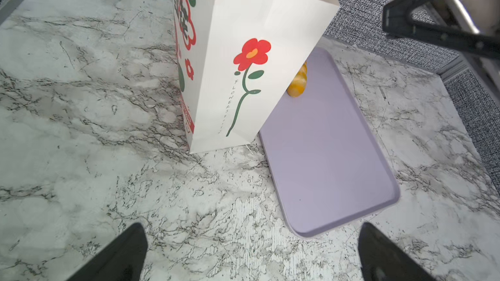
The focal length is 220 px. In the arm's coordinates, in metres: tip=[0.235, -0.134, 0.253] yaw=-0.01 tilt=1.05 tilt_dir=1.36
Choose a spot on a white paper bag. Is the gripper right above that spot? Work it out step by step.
White paper bag: at (256, 2)
Going straight down, the gripper lands at: (189, 248)
Gap right in the picture ≈ 0.004 m
Gap up in the picture ≈ 0.140 m
Picture right, in the arm's axes = (cos(yaw), sin(yaw)) = (cos(-0.01), sin(-0.01)) = (1.000, -0.010)
Picture up, in the arm's axes = (-sin(yaw), cos(yaw)) = (0.010, 1.000)
Move = gap right · picture right + gap up · picture up = 0.004 · (1.000, -0.010) + 0.140 · (0.010, 1.000) = (0.005, 0.140) m
Target = tip + move = (0.235, -0.134) + (0.005, 0.140) = (0.240, 0.006) m
Length of the move = √(0.005² + 0.140²) = 0.140 m
Lined up (within 0.02 m)? 0.140 ≥ 0.02, so no
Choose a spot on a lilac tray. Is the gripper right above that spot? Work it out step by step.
Lilac tray: at (334, 181)
Going straight down, the gripper lands at: (189, 248)
Gap right in the picture ≈ 0.254 m
Gap up in the picture ≈ 0.102 m
Picture right, in the arm's axes = (cos(yaw), sin(yaw)) = (cos(-0.01), sin(-0.01)) = (1.000, -0.010)
Picture up, in the arm's axes = (-sin(yaw), cos(yaw)) = (0.010, 1.000)
Move = gap right · picture right + gap up · picture up = 0.254 · (1.000, -0.010) + 0.102 · (0.010, 1.000) = (0.255, 0.099) m
Target = tip + move = (0.235, -0.134) + (0.255, 0.099) = (0.490, -0.035) m
Length of the move = √(0.255² + 0.099²) = 0.274 m
Lined up (within 0.02 m)? 0.274 ≥ 0.02, so no
